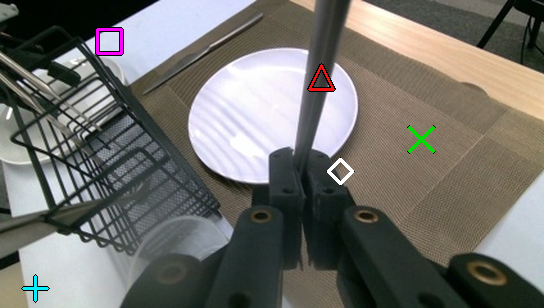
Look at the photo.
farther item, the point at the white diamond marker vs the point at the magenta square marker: the point at the magenta square marker
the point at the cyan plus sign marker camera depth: 28.8 cm
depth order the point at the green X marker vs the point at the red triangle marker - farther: the point at the green X marker
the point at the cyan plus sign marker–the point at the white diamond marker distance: 34.0 cm
